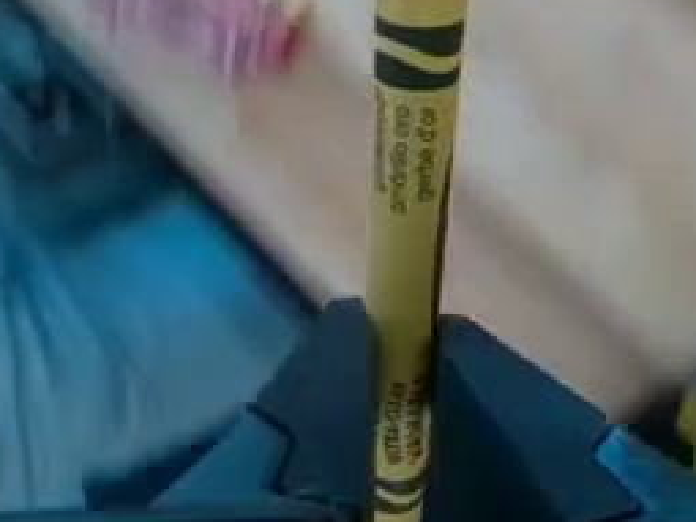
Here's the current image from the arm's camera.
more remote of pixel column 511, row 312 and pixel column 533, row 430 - pixel column 511, row 312
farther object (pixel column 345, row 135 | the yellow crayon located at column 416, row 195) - pixel column 345, row 135
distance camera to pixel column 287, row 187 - 36.1 cm
